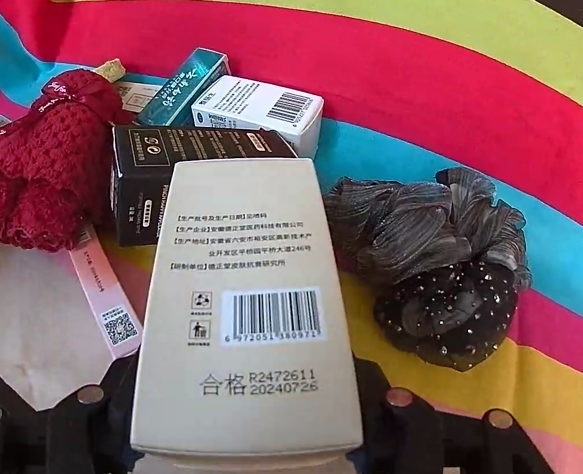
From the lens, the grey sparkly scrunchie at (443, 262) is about 12 cm away.
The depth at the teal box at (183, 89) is 19 cm.
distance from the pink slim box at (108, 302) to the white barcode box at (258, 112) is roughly 12 cm
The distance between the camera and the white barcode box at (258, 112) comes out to 19 cm.
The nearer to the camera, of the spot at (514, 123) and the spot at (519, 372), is the spot at (519, 372).
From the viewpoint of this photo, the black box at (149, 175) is 12 cm away.
